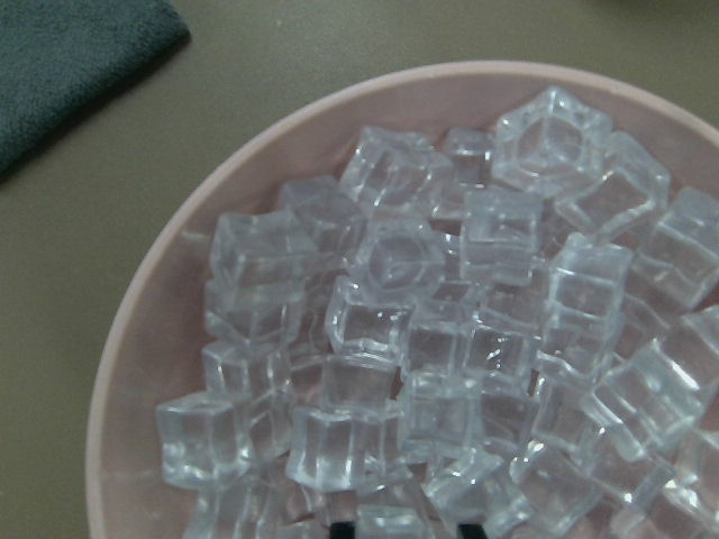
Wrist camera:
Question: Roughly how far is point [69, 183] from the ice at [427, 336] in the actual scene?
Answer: 17.5 cm

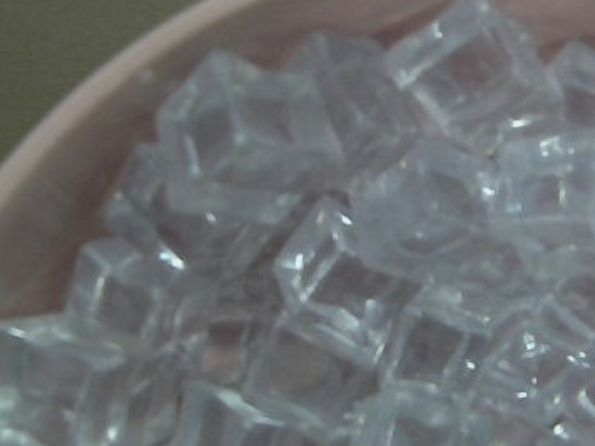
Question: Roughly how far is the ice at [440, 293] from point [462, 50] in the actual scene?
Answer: 5.2 cm

